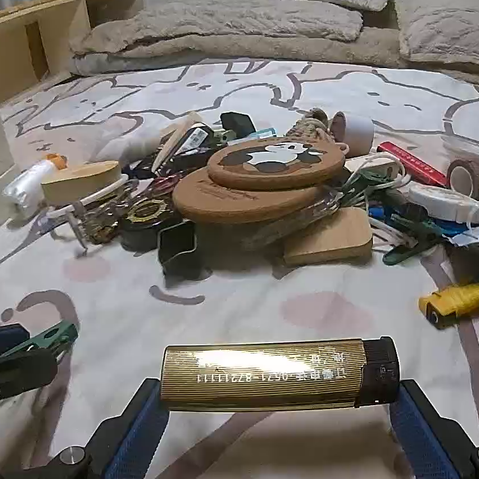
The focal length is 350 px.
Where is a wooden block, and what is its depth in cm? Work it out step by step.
Pixel: (342, 236)
Endpoints: (285, 242), (371, 229)
Size in the image = sqrt((371 - 285)**2 + (242 - 229)**2) = 87 px
Actual size ~ 5.3 cm
Distance from the camera = focal length * actual size / size in the image = 350 * 5.3 / 87 = 21.3 cm
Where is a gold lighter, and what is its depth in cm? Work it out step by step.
Pixel: (327, 374)
Endpoints: (278, 343), (280, 409)
Size in the image = sqrt((280 - 278)**2 + (409 - 343)**2) = 66 px
Actual size ~ 2.1 cm
Distance from the camera = focal length * actual size / size in the image = 350 * 2.1 / 66 = 11.1 cm
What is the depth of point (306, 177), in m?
0.201
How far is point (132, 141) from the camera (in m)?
0.298
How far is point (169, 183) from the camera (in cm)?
25.1
